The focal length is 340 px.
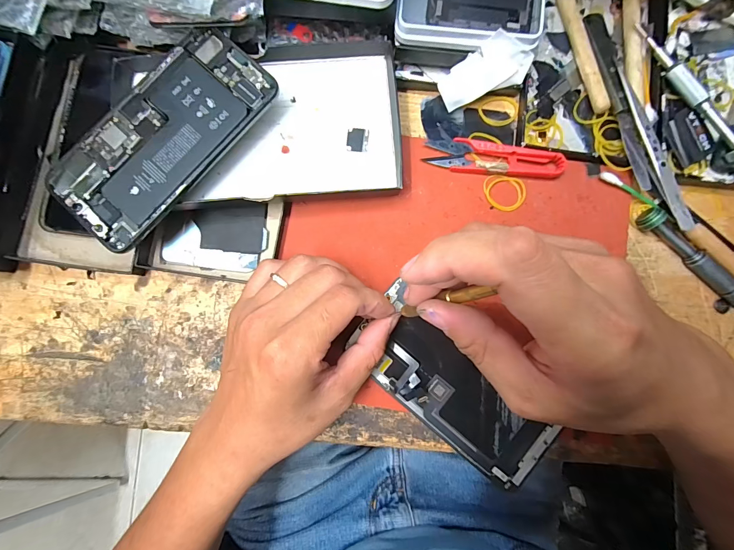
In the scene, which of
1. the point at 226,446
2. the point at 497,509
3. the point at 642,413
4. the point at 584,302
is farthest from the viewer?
the point at 497,509

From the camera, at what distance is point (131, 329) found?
25.4 cm

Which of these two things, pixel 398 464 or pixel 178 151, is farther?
pixel 398 464

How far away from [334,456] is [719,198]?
410 millimetres

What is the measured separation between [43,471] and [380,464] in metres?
1.065

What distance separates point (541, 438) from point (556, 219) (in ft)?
0.519

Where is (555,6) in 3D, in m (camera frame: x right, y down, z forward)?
(0.152, -0.216, 0.276)

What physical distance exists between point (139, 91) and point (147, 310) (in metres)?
0.153

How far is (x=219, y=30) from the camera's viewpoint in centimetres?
23.2

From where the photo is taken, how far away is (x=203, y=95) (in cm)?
22.9

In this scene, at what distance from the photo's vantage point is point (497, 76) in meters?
0.249

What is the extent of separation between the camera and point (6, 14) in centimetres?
21.7

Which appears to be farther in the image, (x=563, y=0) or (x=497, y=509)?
(x=497, y=509)

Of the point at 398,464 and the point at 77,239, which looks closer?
the point at 77,239

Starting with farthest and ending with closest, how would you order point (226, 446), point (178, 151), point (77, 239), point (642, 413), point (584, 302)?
point (77, 239), point (178, 151), point (226, 446), point (642, 413), point (584, 302)

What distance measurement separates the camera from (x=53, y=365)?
251 millimetres

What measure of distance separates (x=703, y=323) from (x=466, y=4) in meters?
0.291

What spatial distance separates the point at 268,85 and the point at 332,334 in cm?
17.4

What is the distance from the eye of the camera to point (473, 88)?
0.254m

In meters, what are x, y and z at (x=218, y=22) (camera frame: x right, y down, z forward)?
(-0.100, -0.169, 0.229)

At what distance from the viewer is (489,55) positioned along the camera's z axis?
24.0 cm

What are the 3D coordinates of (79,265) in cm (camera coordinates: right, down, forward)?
(-21.5, -0.7, 25.6)

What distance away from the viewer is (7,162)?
0.775 feet
